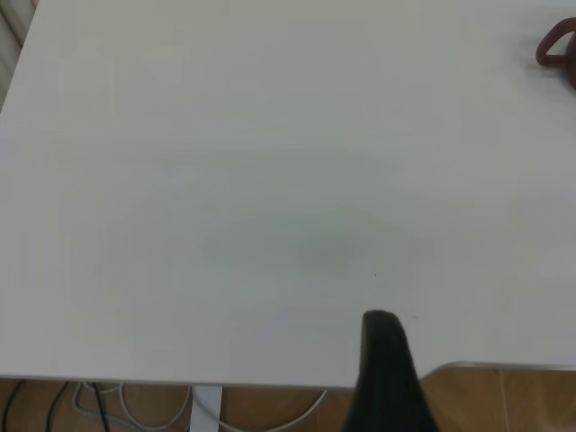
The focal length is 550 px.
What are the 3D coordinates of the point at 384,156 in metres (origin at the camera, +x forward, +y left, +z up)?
(0.528, -0.087, 0.064)

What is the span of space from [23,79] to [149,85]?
129 mm

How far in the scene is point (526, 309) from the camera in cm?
45.8

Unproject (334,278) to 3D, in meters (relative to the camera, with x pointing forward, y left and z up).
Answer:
(0.472, -0.035, -0.048)

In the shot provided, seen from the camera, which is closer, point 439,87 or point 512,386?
point 439,87

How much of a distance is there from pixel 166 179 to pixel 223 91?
0.376 feet

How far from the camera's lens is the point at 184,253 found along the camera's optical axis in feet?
1.586

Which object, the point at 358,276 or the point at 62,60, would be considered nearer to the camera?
the point at 358,276

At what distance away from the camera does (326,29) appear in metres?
0.599

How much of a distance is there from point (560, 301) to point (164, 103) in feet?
1.338

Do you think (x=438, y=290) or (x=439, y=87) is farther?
(x=439, y=87)

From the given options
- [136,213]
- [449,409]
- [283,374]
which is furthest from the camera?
[449,409]

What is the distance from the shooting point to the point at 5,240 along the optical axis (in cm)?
48.9

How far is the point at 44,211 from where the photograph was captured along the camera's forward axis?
502mm

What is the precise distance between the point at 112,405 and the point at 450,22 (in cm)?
96.6

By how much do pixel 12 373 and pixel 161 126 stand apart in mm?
255

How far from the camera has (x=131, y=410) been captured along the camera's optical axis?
1.138 m

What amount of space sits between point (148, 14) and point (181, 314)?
34.5 centimetres

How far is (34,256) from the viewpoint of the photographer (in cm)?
48.3

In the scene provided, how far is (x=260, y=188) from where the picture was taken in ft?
1.682

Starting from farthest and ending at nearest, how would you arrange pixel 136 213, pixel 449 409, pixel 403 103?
1. pixel 449 409
2. pixel 403 103
3. pixel 136 213

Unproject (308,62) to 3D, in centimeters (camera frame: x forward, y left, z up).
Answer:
(57.9, -1.5, 16.8)

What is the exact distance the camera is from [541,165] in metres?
0.522
